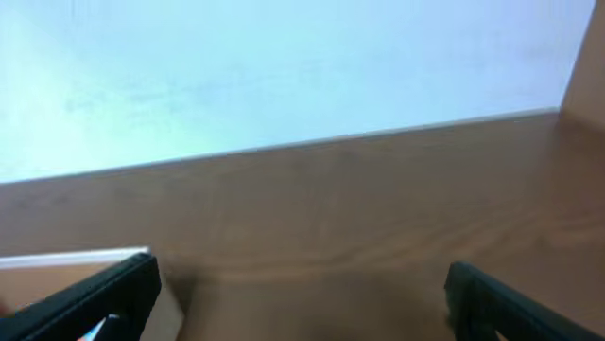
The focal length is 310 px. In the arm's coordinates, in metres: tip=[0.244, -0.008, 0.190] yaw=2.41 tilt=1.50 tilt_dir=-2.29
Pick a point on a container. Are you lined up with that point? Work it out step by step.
Container: at (77, 258)
Where the gripper would land, going straight down: below the image
Error right in the image ≈ -0.218 m
Error up in the image ≈ 0.132 m
Image right, in the arm's axes = (cos(yaw), sin(yaw)) = (cos(2.41), sin(2.41)) = (-0.744, 0.668)
Image up, in the arm's axes = (-sin(yaw), cos(yaw)) = (-0.668, -0.744)
Move = error right · image right + error up · image up = -0.218 · (-0.744, 0.668) + 0.132 · (-0.668, -0.744) = (0.074, -0.244) m
New position = tip + move = (0.244, -0.008) + (0.074, -0.244) = (0.318, -0.252) m
Distance to move = √(0.074² + (-0.244)²) = 0.255 m
Lined up (within 0.02 m)? 0.255 ≥ 0.02, so no
